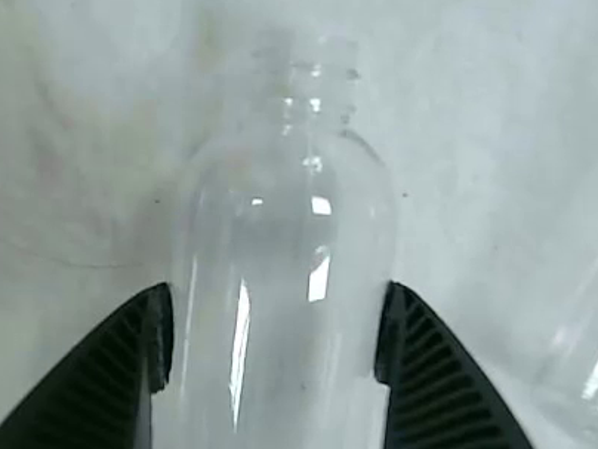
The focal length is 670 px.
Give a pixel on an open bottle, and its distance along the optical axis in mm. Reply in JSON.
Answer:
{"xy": [283, 254], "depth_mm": 143}

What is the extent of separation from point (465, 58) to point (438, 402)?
0.073m

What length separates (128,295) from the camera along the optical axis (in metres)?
0.143

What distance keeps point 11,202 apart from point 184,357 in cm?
4.9

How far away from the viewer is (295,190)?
139mm

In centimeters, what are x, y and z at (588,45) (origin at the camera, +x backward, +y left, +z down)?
(-13.7, -5.8, -3.6)

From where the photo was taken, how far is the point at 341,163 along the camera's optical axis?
0.140m

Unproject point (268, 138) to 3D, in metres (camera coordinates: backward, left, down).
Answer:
(-0.138, 0.006, -0.018)

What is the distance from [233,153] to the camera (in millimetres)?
138

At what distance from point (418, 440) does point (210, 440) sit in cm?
7.1

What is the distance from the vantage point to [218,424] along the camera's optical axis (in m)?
0.152

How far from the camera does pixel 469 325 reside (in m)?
0.148

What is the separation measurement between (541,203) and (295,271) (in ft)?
0.181

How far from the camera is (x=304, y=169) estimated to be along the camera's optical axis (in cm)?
13.9

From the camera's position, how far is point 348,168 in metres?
0.140
